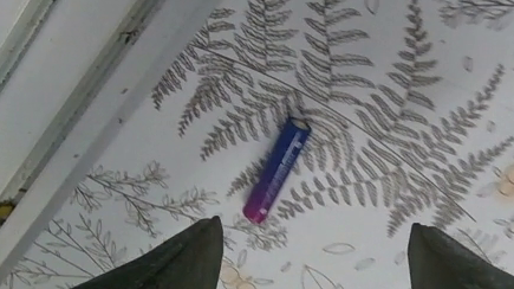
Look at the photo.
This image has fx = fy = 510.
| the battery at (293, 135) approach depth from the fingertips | 46 mm |
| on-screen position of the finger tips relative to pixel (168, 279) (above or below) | Above |
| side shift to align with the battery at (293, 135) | Left: 7 mm |
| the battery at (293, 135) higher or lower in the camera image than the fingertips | Higher |
